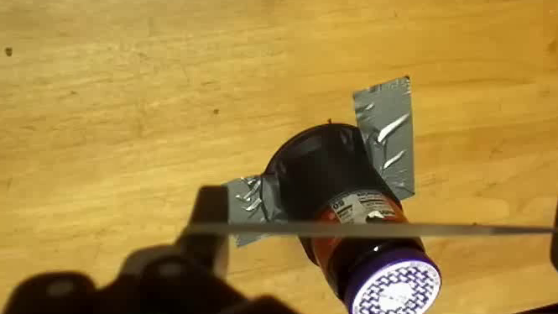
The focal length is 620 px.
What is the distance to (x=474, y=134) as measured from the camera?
1.773 ft

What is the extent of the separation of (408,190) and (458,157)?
0.05 metres

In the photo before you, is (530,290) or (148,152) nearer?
(148,152)

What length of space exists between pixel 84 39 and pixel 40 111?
5.9 cm

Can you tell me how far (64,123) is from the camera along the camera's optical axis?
420 mm

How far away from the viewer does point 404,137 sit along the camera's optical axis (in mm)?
516

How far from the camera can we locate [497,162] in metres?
0.57

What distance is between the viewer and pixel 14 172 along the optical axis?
1.410ft

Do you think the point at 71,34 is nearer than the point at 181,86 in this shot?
Yes

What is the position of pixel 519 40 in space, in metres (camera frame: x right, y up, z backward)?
(0.196, 0.095, -0.497)

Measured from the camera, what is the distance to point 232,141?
18.50 inches

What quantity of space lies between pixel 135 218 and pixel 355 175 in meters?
0.17

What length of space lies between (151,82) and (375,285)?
20.1 centimetres

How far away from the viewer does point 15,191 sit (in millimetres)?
439

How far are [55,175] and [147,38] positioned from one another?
12.3 centimetres

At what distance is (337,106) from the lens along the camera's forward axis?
1.576 ft

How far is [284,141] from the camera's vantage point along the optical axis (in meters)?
0.48

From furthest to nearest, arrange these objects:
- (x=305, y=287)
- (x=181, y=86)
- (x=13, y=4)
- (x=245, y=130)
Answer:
(x=305, y=287) > (x=245, y=130) > (x=181, y=86) > (x=13, y=4)

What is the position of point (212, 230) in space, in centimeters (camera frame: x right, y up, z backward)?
(-1.4, -1.5, -13.0)

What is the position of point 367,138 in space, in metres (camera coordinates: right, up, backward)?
(0.073, 0.015, -0.506)

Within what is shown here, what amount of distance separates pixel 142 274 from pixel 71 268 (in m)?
0.41

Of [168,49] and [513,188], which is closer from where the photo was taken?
[168,49]

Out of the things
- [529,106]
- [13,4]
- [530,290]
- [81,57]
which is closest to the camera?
[13,4]
